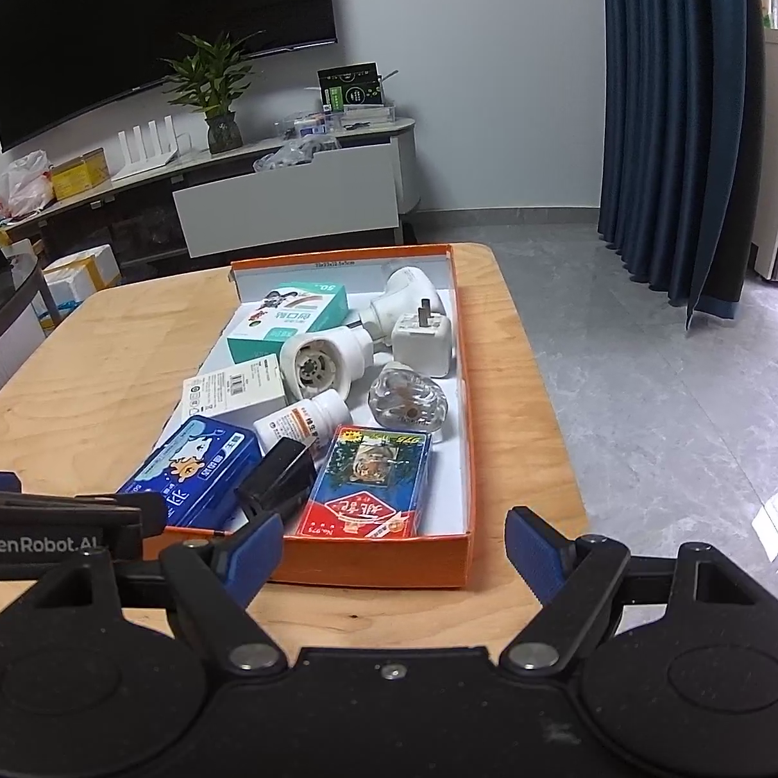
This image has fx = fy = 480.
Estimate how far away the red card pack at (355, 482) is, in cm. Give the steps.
Physical size ≈ 5.9 cm
Edge pixels: (318, 476), (421, 495)
Size in pixels = √((421 − 318)² + (495 − 476)²) = 105 px
Depth = focal length × physical size ÷ size in pixels = 480 × 5.9 ÷ 105 = 27.0 cm
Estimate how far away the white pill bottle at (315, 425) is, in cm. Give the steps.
Physical size ≈ 5.9 cm
Edge pixels: (262, 449), (349, 410)
Size in pixels = √((349 − 262)² + (449 − 410)²) = 95 px
Depth = focal length × physical size ÷ size in pixels = 480 × 5.9 ÷ 95 = 29.8 cm
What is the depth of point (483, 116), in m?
1.402
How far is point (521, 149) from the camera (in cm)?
147.9
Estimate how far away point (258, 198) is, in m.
1.133
